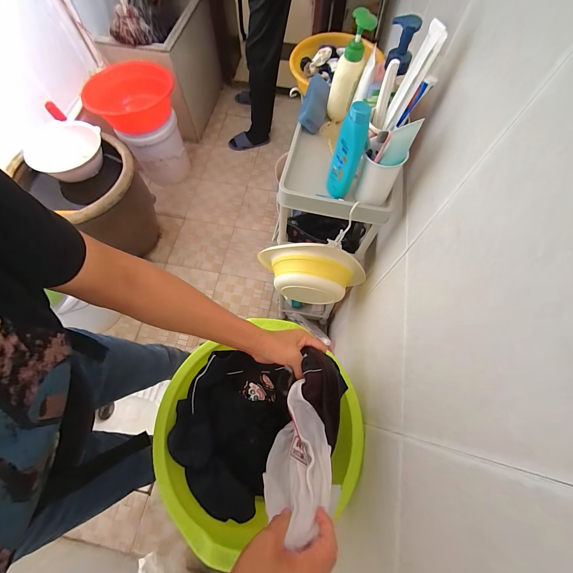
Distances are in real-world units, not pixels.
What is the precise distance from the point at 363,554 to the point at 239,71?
248.0 centimetres

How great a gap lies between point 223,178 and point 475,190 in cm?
175.6

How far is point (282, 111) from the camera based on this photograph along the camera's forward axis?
6.803ft

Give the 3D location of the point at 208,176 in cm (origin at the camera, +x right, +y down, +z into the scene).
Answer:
(-54.0, -75.8, 184.6)

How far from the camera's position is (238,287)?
1.659m

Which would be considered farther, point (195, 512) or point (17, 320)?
point (195, 512)

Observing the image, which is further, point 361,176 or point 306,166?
point 306,166

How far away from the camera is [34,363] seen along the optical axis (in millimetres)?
236

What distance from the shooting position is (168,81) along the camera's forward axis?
4.448 ft

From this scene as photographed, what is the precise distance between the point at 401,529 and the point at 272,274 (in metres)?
1.262

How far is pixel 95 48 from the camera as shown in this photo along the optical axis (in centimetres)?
126.0

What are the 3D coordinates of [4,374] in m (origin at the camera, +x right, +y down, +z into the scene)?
(-0.222, 0.069, 0.210)

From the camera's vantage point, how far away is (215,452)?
0.583 m

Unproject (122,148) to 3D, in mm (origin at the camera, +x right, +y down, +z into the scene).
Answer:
(-696, -588, 1135)

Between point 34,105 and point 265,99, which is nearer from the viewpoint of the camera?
point 34,105

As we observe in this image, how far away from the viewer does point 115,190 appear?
1.068m

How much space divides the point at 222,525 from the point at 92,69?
1.922 metres

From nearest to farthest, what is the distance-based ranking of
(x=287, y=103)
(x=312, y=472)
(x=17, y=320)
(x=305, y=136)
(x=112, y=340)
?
(x=17, y=320) → (x=312, y=472) → (x=305, y=136) → (x=112, y=340) → (x=287, y=103)

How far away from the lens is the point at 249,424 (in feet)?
2.052

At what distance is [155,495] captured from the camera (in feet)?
4.070

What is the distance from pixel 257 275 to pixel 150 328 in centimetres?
65.1

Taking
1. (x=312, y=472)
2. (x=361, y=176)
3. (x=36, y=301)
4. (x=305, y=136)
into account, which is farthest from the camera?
(x=305, y=136)

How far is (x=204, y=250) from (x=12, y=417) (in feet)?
5.053
